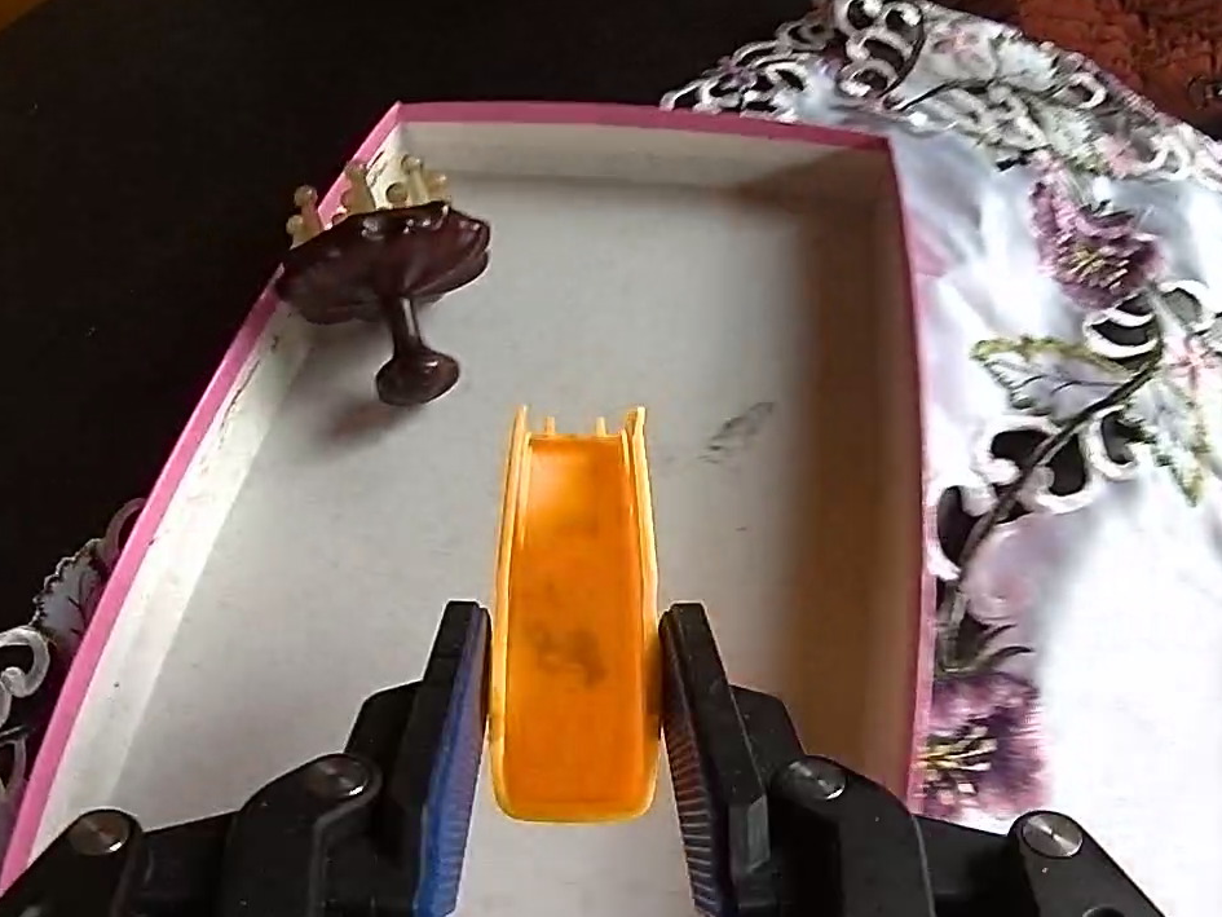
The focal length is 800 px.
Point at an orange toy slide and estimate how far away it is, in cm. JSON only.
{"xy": [576, 611], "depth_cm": 11.8}
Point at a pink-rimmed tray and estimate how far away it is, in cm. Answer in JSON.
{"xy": [911, 419], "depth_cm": 18.5}
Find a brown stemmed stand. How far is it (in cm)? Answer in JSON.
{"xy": [388, 289], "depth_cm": 22.1}
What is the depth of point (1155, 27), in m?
0.43
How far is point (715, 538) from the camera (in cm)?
20.1
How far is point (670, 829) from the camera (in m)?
0.16
